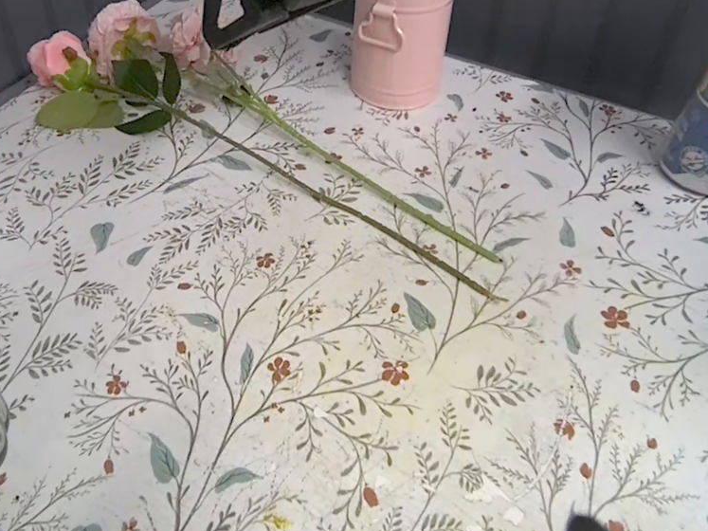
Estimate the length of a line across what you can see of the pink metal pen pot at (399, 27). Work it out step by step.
Actual span: about 8.6 cm
Edge pixels: (352, 25), (446, 40)
Span in pixels = sqrt((446 - 352)^2 + (40 - 25)^2) = 95 px
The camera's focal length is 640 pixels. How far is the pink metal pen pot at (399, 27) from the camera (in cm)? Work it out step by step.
Depth = focal length * actual span / span in pixels = 640 * 8.6 / 95 = 57.9 cm
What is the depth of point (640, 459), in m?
0.372
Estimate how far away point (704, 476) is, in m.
0.365
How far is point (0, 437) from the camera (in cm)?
36.0
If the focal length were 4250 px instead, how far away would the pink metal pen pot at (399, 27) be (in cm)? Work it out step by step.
Depth = focal length * actual span / span in pixels = 4250 * 8.6 / 95 = 384.7 cm
